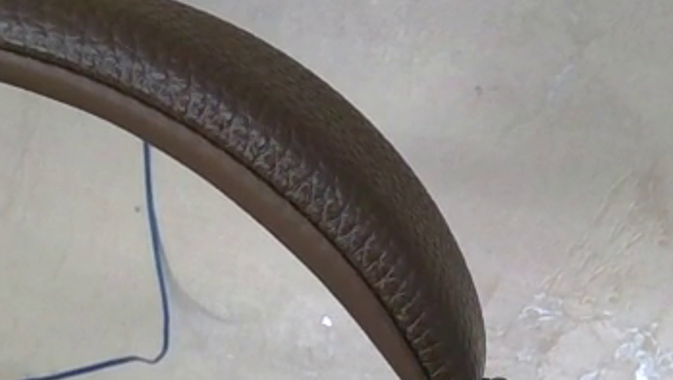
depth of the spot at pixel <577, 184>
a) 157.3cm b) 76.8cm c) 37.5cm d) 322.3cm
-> c
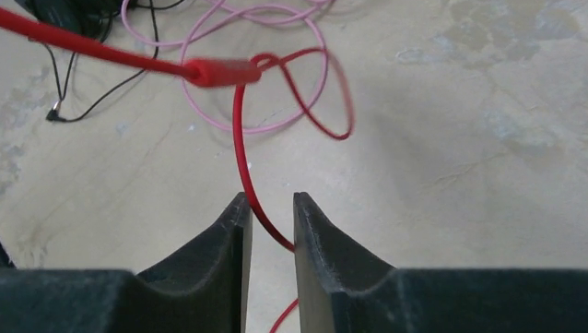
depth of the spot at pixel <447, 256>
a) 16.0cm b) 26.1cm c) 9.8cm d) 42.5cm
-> b
